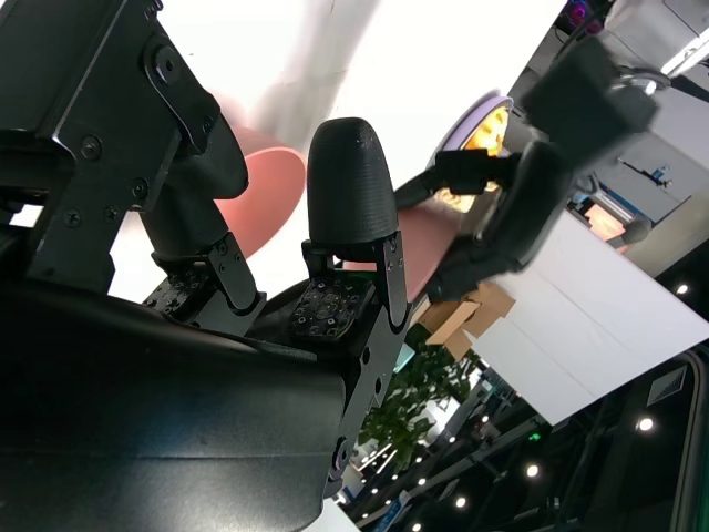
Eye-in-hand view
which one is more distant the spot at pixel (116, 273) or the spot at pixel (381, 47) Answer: spot at pixel (381, 47)
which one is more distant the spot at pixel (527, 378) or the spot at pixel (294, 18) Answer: spot at pixel (527, 378)
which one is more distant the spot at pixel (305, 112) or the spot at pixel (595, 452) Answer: spot at pixel (595, 452)
